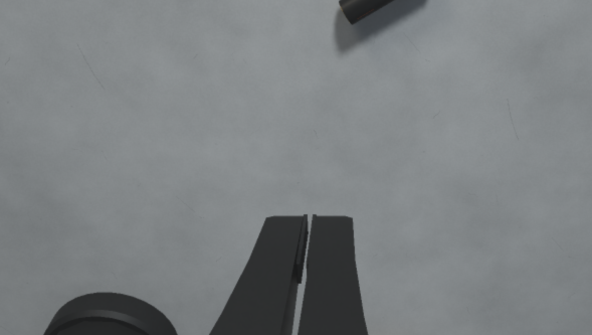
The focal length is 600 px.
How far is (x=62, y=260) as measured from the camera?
1.330 ft

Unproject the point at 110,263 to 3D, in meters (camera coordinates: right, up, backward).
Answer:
(-0.121, -0.062, -0.405)

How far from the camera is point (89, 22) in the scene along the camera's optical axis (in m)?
0.327

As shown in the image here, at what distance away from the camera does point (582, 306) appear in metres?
0.403

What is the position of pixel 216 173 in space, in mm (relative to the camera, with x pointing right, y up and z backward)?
(-48, -3, -368)

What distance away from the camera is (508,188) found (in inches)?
14.23

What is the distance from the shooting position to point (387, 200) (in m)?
0.370

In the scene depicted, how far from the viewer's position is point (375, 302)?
1.346 ft

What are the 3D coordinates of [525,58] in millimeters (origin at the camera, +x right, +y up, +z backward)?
(127, 60, -321)

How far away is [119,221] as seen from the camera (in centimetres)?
38.8

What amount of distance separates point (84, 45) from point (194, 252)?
145 mm

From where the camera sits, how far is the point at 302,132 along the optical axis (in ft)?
1.151

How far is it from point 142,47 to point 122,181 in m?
0.088

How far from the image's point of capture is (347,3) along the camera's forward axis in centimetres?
30.1
